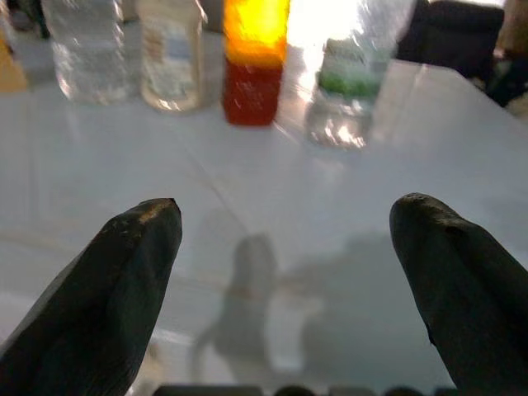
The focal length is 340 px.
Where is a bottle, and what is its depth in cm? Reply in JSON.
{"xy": [256, 24], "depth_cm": 26.7}
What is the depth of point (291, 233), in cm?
19.7
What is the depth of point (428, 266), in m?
0.081
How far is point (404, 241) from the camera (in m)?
0.094
